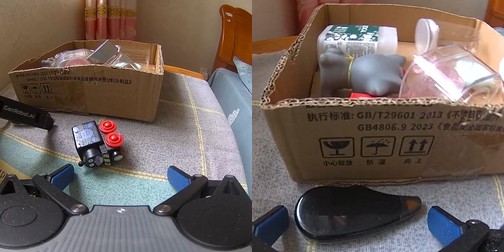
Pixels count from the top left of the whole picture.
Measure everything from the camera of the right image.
[request] I need the width of the glossy black teardrop case seen at (349,217). A rough figure will do.
[reply] Around 0.03 m.
[request] How far from the camera would you say the glossy black teardrop case seen at (349,217) is? A rough figure will do.
[reply] Around 0.13 m.
[request] If I'm looking through this camera, how far away is the cardboard box seen at (420,135)? A rough figure will do.
[reply] Around 0.12 m.
